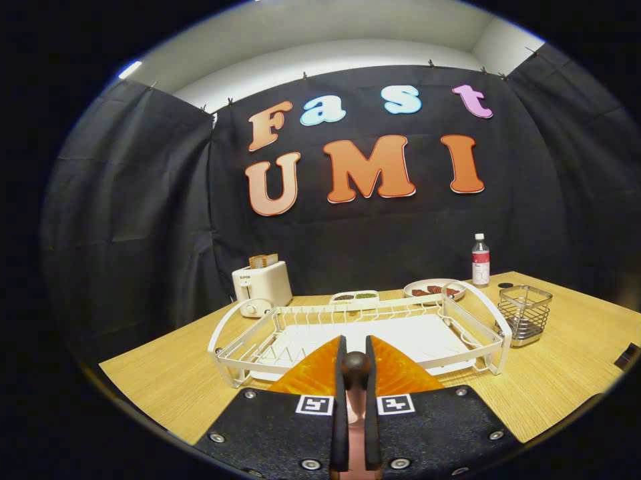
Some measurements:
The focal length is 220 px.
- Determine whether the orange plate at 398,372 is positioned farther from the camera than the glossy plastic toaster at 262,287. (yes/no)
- No
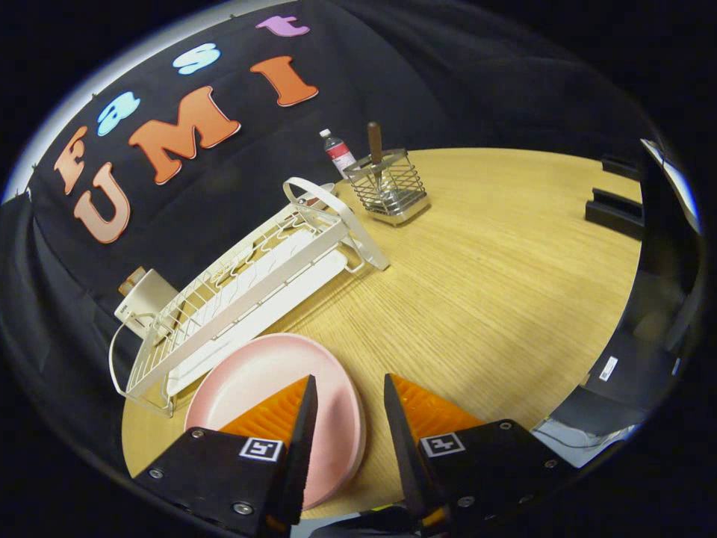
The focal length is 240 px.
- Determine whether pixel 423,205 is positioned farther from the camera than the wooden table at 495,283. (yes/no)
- Yes
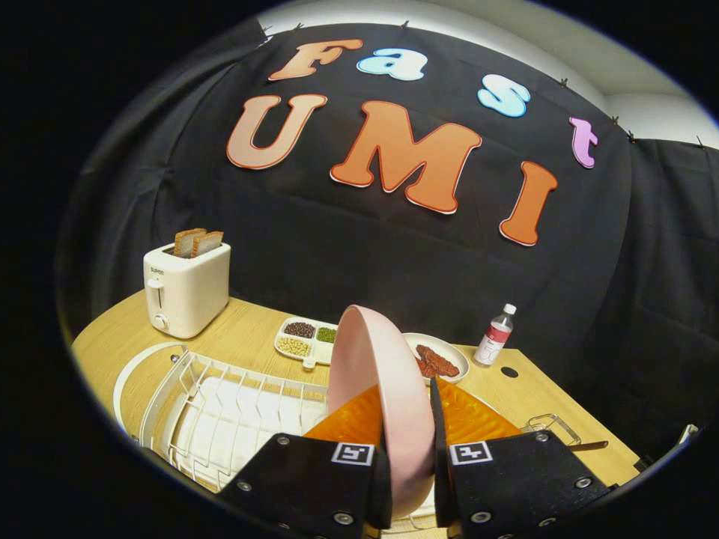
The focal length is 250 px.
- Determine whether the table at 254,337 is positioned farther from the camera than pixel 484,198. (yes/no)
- No
